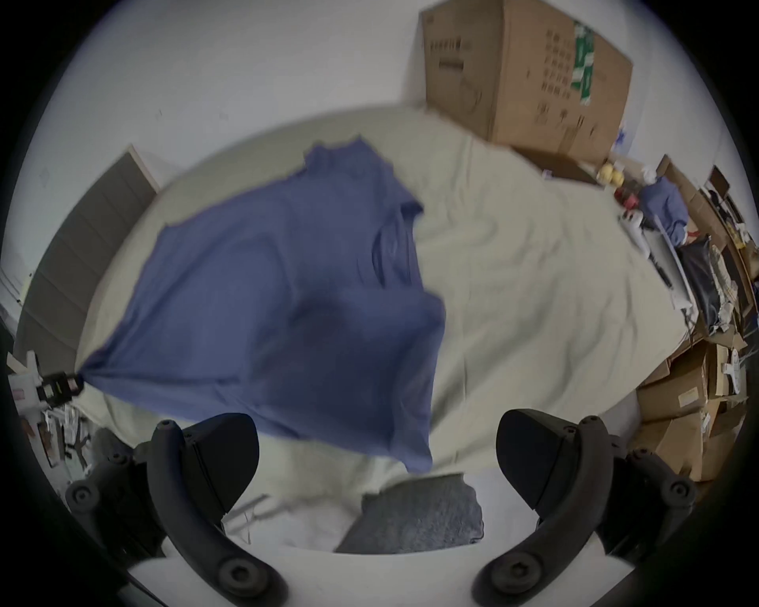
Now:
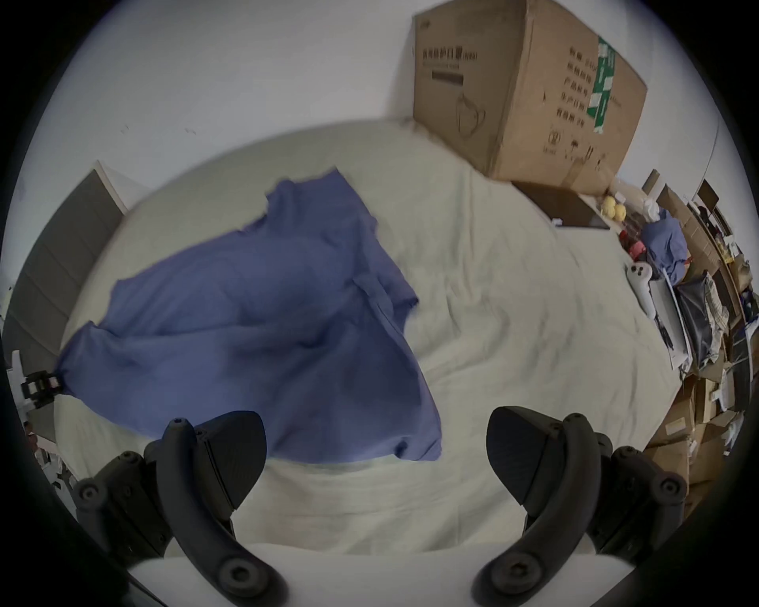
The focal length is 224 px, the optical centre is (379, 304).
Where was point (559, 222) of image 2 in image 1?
[549, 172]
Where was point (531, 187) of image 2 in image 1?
[529, 152]
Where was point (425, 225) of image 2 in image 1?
[431, 170]
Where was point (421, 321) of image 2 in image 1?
[427, 222]
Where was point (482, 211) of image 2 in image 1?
[479, 163]
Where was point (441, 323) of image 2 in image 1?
[442, 223]
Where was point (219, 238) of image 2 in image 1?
[264, 186]
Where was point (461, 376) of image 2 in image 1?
[458, 255]
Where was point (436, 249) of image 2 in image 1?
[439, 183]
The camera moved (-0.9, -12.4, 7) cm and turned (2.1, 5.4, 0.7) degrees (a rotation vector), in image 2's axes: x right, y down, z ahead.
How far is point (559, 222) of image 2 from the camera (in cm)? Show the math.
Same point in image 1: (549, 172)
Lens distortion: too large to triangulate
Estimated depth ~ 34.0 cm
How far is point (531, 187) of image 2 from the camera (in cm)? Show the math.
Same point in image 1: (529, 152)
Lens distortion: too large to triangulate
Estimated depth ~ 41.0 cm
